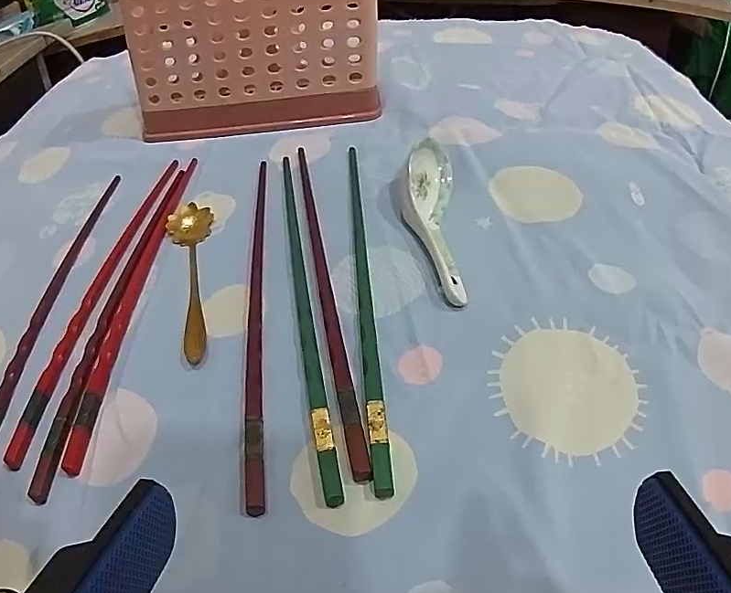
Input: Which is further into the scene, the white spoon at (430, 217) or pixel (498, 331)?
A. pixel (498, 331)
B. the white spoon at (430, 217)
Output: B.
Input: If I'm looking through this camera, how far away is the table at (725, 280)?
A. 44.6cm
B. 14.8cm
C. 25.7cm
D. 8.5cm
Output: C.
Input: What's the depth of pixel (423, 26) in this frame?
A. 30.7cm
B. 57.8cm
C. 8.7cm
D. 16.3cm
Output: B.
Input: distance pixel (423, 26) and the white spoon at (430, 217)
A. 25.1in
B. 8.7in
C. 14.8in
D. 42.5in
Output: C.
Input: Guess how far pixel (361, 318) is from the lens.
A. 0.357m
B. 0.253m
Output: B.
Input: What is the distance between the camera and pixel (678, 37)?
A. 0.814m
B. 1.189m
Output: A.
